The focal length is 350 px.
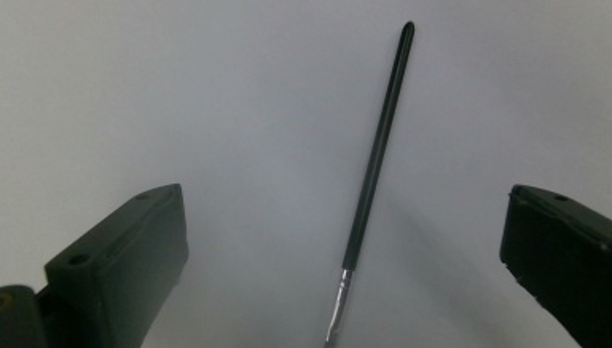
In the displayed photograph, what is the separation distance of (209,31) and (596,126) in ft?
0.590

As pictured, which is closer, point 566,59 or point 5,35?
point 566,59

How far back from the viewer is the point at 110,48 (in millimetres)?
173

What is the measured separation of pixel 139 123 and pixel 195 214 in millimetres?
52

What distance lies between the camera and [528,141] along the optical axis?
0.147 metres

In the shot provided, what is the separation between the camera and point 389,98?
15.3 cm

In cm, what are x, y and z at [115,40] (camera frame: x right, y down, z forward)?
(-9.5, -6.6, 17.4)

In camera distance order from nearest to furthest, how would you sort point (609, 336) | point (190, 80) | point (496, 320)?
point (609, 336)
point (496, 320)
point (190, 80)

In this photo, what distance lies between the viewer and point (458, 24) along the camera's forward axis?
15.6cm

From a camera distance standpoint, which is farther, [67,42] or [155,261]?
[67,42]

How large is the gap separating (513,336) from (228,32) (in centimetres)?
18.4

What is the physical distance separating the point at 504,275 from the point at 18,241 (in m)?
0.222

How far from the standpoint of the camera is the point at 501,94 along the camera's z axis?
151mm

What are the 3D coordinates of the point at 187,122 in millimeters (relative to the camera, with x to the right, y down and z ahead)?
(-56, -24, 165)

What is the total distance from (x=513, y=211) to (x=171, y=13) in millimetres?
172

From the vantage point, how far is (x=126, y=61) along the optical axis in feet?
0.563

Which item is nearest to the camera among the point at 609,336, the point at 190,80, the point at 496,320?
the point at 609,336

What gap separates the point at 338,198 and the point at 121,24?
138 millimetres

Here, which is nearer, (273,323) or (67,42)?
(273,323)

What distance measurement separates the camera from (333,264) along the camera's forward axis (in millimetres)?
150

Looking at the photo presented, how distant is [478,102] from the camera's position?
0.496ft

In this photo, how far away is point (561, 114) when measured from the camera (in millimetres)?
147

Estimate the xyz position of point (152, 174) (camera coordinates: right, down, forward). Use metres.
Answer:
(-0.072, 0.000, 0.163)
